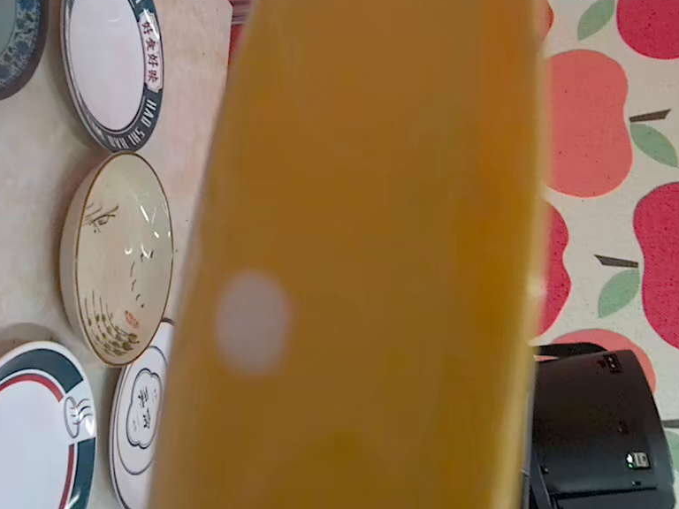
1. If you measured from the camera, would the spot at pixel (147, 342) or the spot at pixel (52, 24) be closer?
spot at pixel (52, 24)
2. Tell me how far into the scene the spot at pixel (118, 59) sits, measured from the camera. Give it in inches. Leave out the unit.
20.8
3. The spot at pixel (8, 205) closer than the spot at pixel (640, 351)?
Yes.
